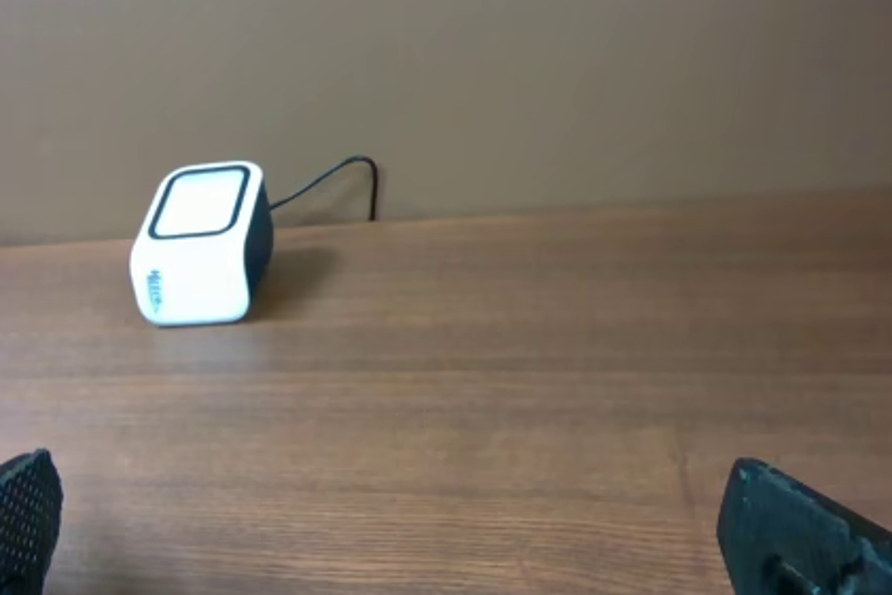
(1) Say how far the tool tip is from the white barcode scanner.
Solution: Something like 43.4cm.
